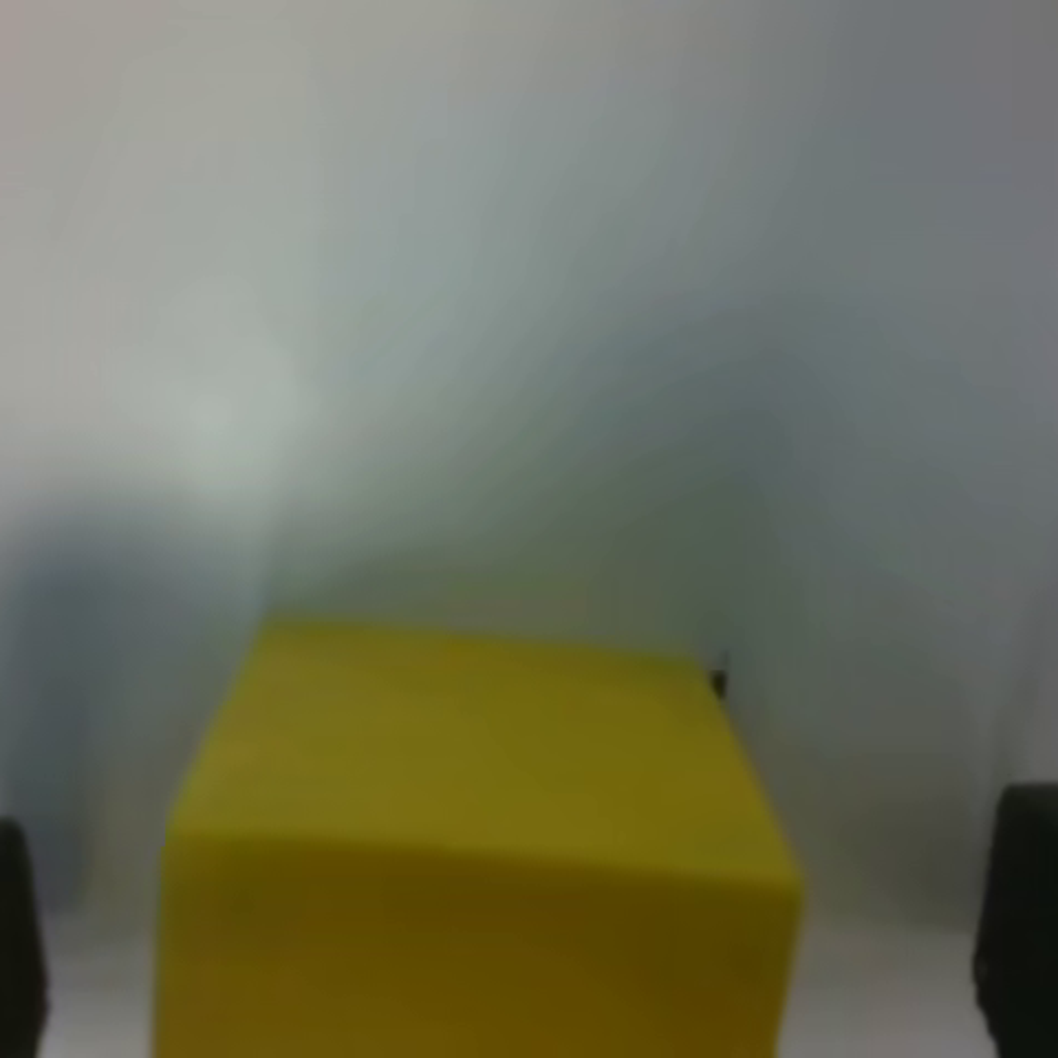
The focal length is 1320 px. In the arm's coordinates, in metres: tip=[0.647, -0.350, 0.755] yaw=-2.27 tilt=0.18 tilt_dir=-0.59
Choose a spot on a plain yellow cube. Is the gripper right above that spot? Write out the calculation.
Plain yellow cube: pixel (468, 860)
Spot straight below the gripper: (495, 878)
Error right in the picture ~ -0.002 m
Error up in the picture ~ 0.015 m
Picture right, in the arm's axes = (cos(yaw), sin(yaw)) = (cos(-2.27), sin(-2.27)) = (-0.644, -0.765)
Picture up, in the arm's axes = (-sin(yaw), cos(yaw)) = (0.765, -0.644)
Move = error right * picture right + error up * picture up = -0.002 * (-0.644, -0.765) + 0.015 * (0.765, -0.644) = (0.013, -0.008) m
Target = tip + move = (0.647, -0.350) + (0.013, -0.008) = (0.660, -0.358) m
Distance to move = sqrt(0.013**2 + (-0.008)**2) = 0.015 m
Lined up (within 0.02 m)? 0.015 < 0.02, so yes
